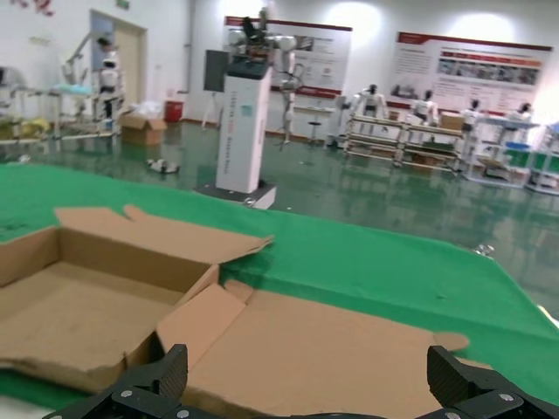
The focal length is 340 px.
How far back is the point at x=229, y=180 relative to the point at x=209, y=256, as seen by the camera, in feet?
7.1 ft.
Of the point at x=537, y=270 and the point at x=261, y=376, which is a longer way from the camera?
The point at x=537, y=270.
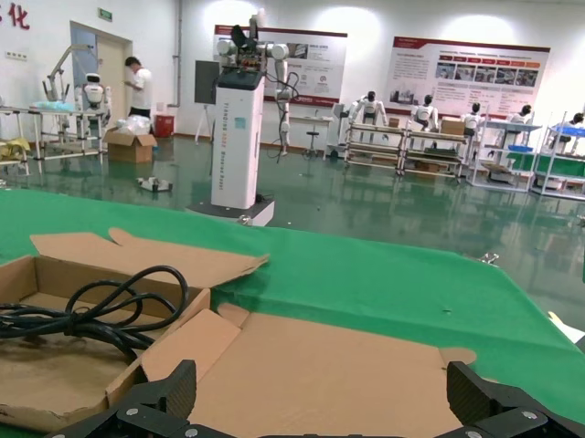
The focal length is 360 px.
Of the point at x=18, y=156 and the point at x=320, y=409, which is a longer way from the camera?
The point at x=18, y=156.
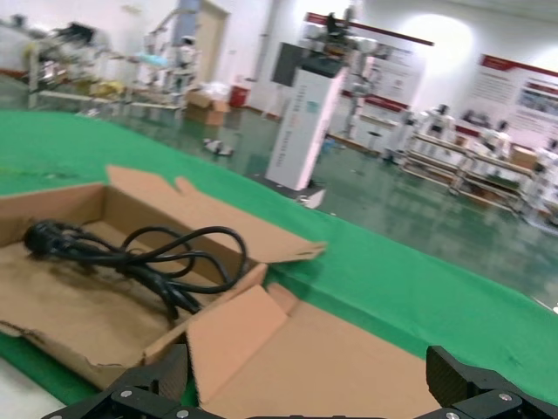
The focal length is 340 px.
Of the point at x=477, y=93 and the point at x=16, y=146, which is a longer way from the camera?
The point at x=477, y=93.
